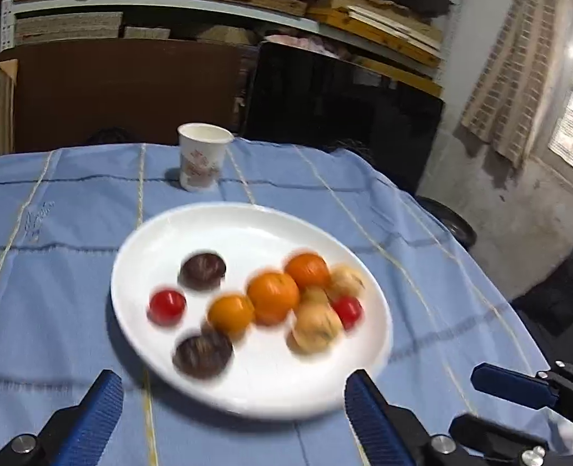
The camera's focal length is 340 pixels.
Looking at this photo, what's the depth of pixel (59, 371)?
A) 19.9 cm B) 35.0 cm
A
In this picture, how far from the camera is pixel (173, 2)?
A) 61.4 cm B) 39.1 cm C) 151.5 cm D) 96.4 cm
D
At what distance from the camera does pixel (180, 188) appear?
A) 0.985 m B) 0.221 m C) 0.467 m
C
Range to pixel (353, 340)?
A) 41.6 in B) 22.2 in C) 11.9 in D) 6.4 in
C
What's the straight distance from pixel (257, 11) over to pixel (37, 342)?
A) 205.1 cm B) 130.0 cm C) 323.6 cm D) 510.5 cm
B
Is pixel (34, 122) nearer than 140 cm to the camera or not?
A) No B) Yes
B
